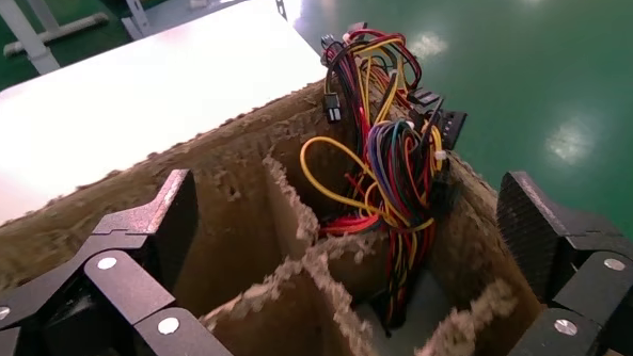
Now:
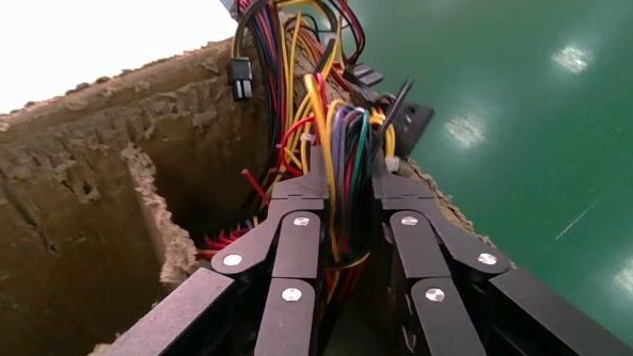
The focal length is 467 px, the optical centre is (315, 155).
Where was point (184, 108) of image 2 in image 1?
[294, 131]
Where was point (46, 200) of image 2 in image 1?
[208, 199]
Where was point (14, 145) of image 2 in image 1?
[191, 162]
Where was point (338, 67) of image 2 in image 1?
[403, 92]
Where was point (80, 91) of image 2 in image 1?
[228, 124]
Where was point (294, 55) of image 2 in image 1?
[368, 87]
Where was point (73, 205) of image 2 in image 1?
[223, 202]
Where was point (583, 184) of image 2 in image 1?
out of view
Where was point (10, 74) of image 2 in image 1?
[152, 121]
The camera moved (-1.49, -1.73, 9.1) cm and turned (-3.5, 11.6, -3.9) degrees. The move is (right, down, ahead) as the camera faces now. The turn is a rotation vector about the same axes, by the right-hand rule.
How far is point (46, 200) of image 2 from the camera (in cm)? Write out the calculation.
Match in image 1: (208, 199)
Lens distortion: small
Corrected for the turn = (208, 199) rotated by (3.5, -11.6, 3.9) degrees = (101, 161)
Parallax in x = 101 - 46 = 55 px
Pixels from centre = 101 - 315 = -214 px
Depth = (focal length × move right - pixels from centre × move ahead) / parallax = (467 × (-1.49) - (-214) × 9.1) / 55 = (-695.83 - (-1947.4)) / 55 = 1251.57 / 55 = 22.8 cm
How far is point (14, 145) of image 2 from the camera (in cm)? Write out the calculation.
Match in image 1: (191, 162)
Lens distortion: small
Corrected for the turn = (191, 162) rotated by (3.5, -11.6, 3.9) degrees = (83, 120)
Parallax in x = 83 - 14 = 69 px
Pixels from centre = 83 - 315 = -232 px
Depth = (focal length × move right - pixels from centre × move ahead) / parallax = (467 × (-1.49) - (-232) × 9.1) / 69 = (-695.83 - (-2111.2)) / 69 = 1415.37 / 69 = 20.5 cm
